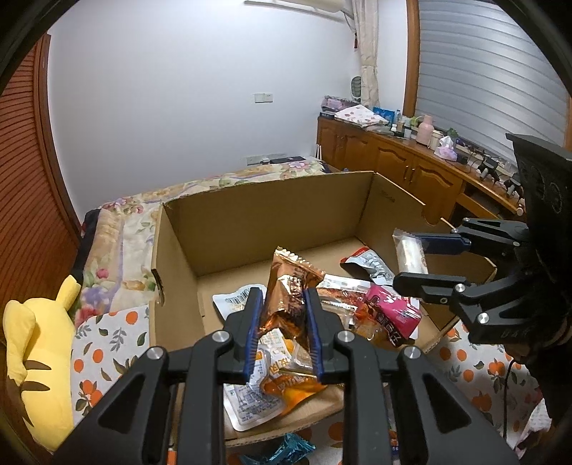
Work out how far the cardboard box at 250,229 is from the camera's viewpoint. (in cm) Looks like 28.4 cm.
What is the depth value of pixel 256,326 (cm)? Maybe 9.2 cm.
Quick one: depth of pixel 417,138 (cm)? About 133.0 cm from the camera.
